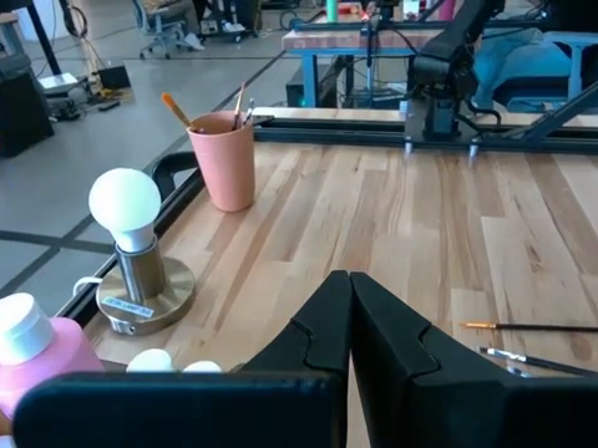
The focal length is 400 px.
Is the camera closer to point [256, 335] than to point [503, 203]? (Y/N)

Y

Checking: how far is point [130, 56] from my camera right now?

4.96 m

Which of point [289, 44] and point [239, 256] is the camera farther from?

Point [289, 44]

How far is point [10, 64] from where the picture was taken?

3.01 m

